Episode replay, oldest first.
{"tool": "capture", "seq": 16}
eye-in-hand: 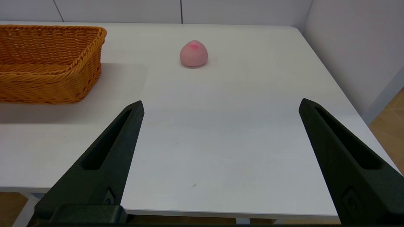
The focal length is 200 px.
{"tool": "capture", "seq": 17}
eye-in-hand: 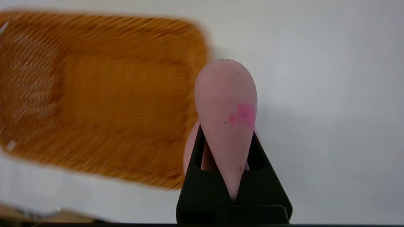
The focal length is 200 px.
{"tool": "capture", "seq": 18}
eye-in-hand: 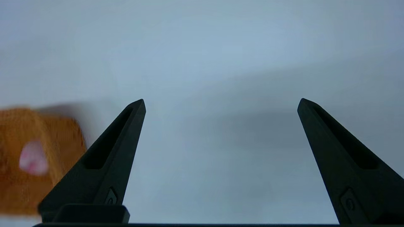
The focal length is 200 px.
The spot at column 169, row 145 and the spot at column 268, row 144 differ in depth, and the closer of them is the spot at column 268, row 144.
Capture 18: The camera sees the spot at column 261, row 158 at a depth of 324 millimeters.
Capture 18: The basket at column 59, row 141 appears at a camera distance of 346 millimeters.
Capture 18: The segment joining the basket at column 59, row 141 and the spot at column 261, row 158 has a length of 339 millimeters.
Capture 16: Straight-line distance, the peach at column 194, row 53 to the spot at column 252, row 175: 296 millimeters.
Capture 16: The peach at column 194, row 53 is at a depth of 455 millimeters.
